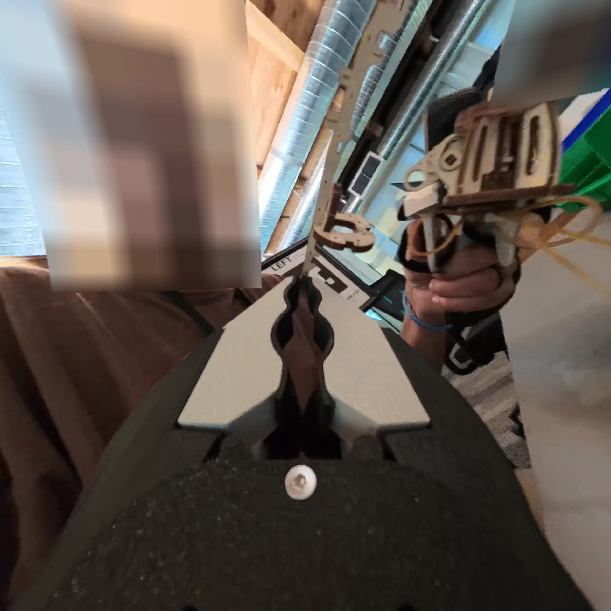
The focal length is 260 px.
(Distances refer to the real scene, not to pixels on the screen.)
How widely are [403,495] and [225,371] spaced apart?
2.15 inches

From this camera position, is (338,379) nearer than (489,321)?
Yes

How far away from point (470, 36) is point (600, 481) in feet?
18.41

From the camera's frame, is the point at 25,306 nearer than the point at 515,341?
Yes

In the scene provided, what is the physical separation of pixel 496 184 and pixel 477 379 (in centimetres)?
246.5

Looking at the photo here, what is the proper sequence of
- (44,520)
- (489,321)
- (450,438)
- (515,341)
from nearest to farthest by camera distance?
(450,438) < (44,520) < (515,341) < (489,321)

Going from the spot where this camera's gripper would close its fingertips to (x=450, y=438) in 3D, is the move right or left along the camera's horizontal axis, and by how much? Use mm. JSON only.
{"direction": "right", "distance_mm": 35}

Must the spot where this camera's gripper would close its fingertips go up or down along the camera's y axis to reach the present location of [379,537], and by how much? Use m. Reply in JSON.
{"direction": "down", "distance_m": 0.054}

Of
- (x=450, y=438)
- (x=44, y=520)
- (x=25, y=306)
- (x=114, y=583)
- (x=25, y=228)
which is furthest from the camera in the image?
(x=25, y=228)

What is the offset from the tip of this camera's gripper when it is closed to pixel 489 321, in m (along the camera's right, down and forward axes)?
(0.739, 0.081, 0.877)

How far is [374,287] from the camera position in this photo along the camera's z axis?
59.71 inches

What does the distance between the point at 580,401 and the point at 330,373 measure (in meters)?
0.18

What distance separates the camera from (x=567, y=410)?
0.16m

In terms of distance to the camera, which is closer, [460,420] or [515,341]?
[460,420]

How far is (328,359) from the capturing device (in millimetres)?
82

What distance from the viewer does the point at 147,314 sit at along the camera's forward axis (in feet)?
0.90

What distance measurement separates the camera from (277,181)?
9.966ft

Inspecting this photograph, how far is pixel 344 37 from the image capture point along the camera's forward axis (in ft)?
7.78

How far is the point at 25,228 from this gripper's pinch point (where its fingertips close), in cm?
256.1

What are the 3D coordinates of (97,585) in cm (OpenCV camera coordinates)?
(-3.1, 4.2, 3.8)

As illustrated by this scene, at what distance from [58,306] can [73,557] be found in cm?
27.0

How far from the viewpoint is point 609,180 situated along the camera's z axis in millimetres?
293

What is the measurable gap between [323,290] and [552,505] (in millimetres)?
150

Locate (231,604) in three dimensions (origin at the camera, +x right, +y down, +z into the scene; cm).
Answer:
(-1.1, 4.3, 3.7)

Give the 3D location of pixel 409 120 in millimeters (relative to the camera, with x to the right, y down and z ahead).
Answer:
(1621, -2879, 3988)

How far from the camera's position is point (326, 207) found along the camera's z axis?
0.11m

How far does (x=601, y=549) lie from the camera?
0.10 metres
